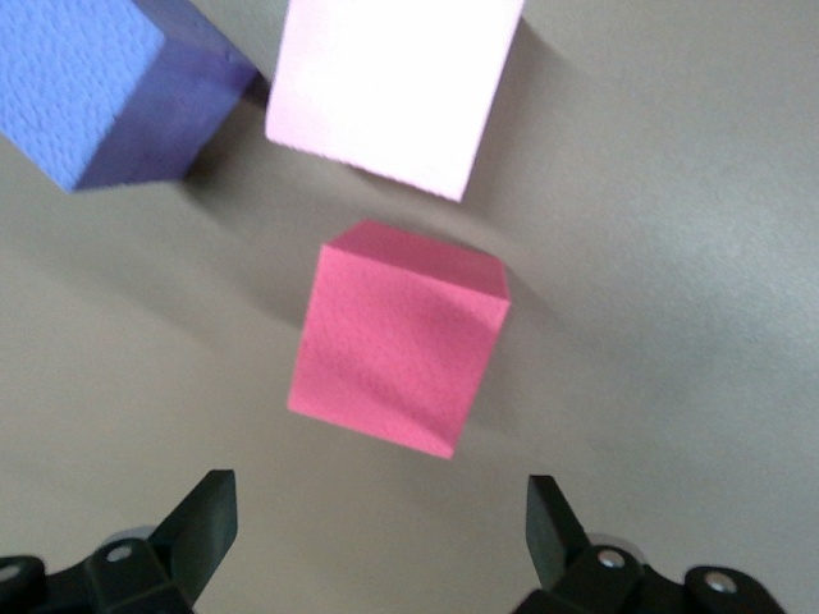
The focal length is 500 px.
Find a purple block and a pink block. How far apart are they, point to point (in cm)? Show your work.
Purple block: at (109, 90), depth ~ 14.1 cm
Pink block: at (390, 90), depth ~ 13.4 cm
Offset in the image plane ~ 8.1 cm
Depth offset = 14.1 - 13.4 = 0.7 cm
Straight-line distance = sqrt(offset in the image plane**2 + depth offset**2) = sqrt(8.1**2 + 0.7**2) = 8.1 cm
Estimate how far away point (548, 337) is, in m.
0.213
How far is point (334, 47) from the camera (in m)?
0.132
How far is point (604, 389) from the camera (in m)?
0.218
